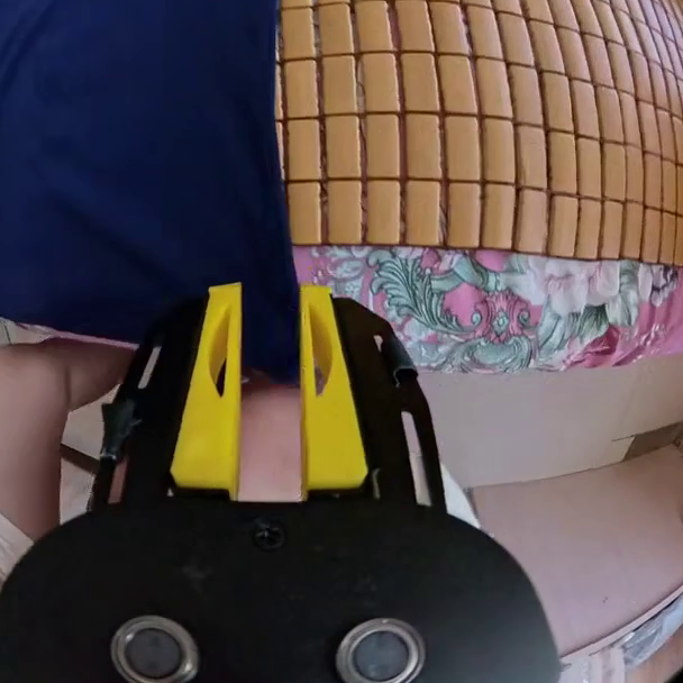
From this vantage point, how far off is pixel [347, 273] in centimeters? -> 21.0
Say how much deeper pixel [511, 349] sits than pixel [311, 178]. (Unit: centimeters) -> 5.3
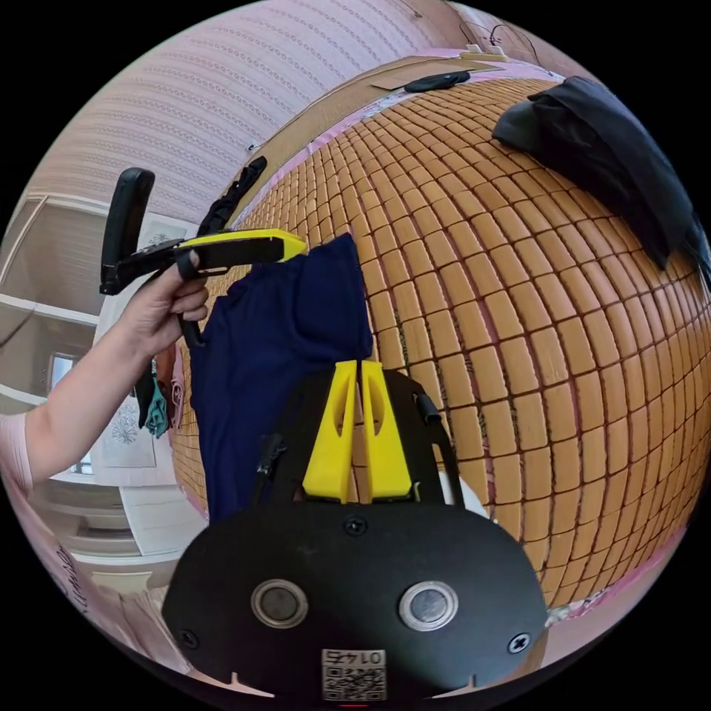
From this vantage point, how far off is pixel [320, 282] in centimeters? -> 25.5
Say how much deeper pixel [199, 203] sits than pixel [323, 245]. (Unit: centimeters) -> 84.1
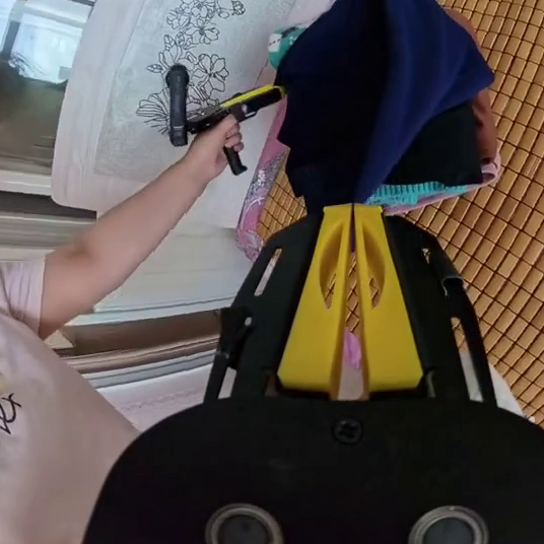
From this vantage point, how far off is pixel [465, 220] in centimeters? -> 39.6
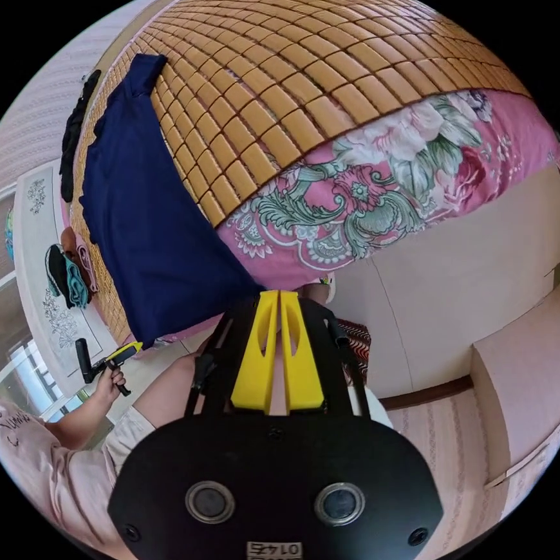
From this vantage point, how far off is pixel [179, 145] in centimeters? -> 17.6
